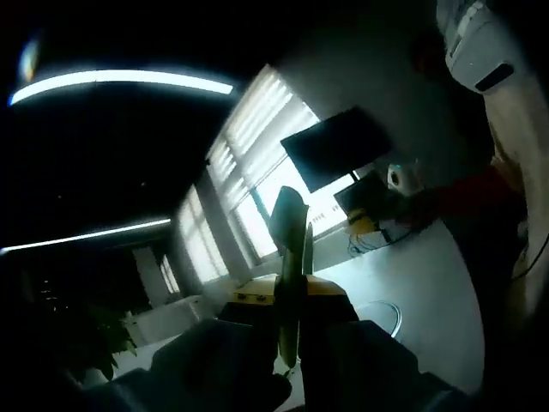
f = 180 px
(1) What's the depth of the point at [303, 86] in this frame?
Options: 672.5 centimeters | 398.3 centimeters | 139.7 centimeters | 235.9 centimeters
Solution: 139.7 centimeters
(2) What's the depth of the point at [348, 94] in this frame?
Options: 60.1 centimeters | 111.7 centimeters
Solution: 111.7 centimeters
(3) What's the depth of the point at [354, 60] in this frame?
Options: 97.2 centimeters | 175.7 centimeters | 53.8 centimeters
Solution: 97.2 centimeters
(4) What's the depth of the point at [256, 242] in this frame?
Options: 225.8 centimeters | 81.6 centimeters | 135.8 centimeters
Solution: 225.8 centimeters
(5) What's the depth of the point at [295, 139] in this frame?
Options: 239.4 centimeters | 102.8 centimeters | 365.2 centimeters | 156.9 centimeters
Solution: 102.8 centimeters
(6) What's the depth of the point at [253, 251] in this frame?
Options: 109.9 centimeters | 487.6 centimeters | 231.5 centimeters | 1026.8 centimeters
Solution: 231.5 centimeters
